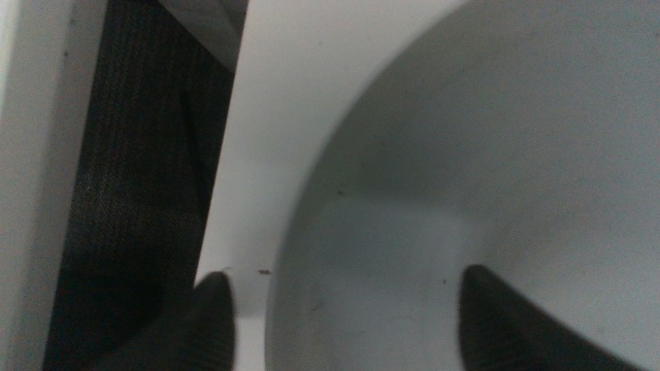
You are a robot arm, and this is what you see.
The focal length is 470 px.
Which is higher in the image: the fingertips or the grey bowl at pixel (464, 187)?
the grey bowl at pixel (464, 187)
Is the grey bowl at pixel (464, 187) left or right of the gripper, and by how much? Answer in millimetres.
36 to the right
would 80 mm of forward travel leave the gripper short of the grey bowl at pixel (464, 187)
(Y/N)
N
